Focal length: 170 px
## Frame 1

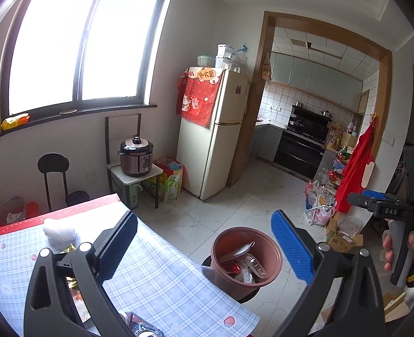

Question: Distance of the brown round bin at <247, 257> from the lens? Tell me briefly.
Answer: Maybe 0.53 m.

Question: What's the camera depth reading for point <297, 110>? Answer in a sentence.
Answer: I'd say 2.93 m.

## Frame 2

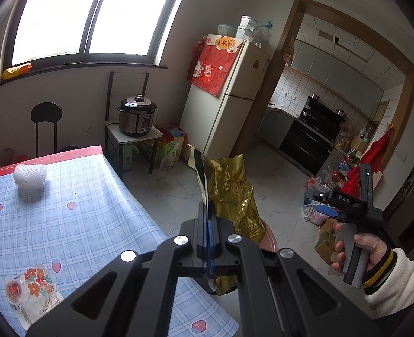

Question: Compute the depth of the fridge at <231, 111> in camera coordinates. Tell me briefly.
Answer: Somewhere near 1.43 m.

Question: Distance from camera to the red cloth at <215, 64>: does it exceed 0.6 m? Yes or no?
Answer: Yes

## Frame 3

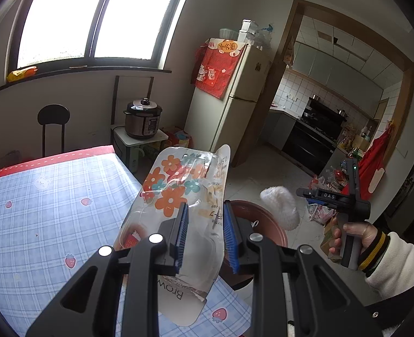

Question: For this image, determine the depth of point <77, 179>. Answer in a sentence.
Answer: The depth is 0.36 m.

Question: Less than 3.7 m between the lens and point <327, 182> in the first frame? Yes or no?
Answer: Yes

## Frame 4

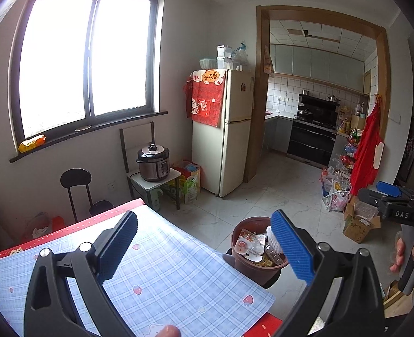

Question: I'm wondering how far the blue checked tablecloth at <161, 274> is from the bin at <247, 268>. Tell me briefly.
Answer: roughly 0.28 m

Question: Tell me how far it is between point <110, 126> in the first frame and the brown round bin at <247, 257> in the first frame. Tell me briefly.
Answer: Roughly 1.36 m.

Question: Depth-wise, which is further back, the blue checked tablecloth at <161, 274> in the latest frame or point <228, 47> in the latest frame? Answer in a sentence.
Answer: It would be point <228, 47> in the latest frame.

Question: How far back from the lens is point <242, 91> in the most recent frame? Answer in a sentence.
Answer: It's roughly 1.48 m from the lens.

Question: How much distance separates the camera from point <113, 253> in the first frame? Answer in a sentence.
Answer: It's roughly 0.07 m from the lens.

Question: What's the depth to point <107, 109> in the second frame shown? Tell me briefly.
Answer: About 1.15 m from the camera.

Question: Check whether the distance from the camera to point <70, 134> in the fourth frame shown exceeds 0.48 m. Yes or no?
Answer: Yes

